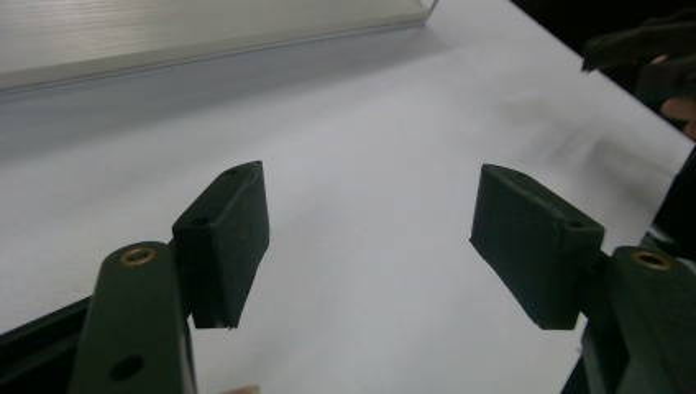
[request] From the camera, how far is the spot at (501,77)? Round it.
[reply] Approx. 40 cm
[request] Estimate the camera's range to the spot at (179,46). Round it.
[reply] Approx. 23 cm
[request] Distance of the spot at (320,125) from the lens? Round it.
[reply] Approx. 25 cm
